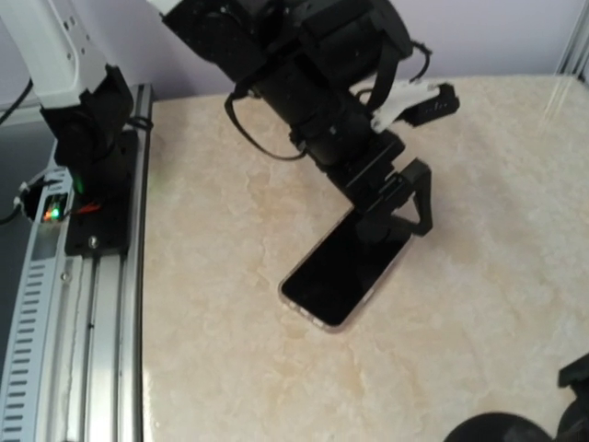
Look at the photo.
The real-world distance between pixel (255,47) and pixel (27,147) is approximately 17 in.
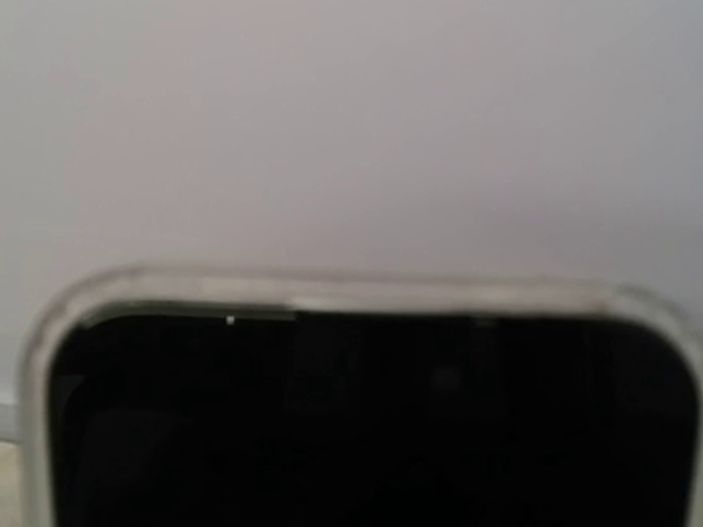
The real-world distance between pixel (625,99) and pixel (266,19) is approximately 4 in.
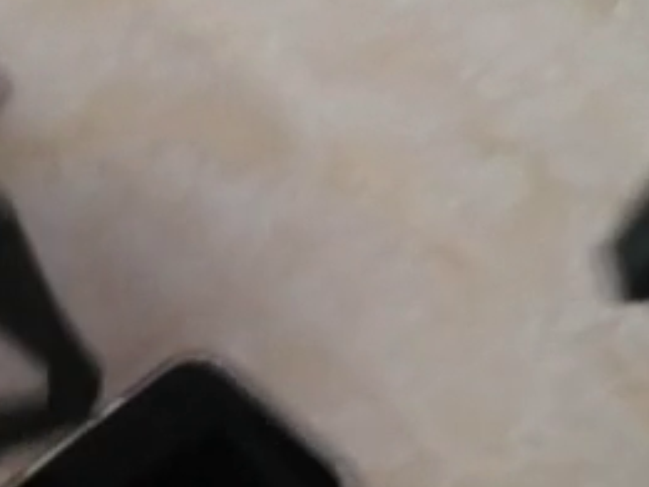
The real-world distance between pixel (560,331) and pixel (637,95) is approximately 5 in.
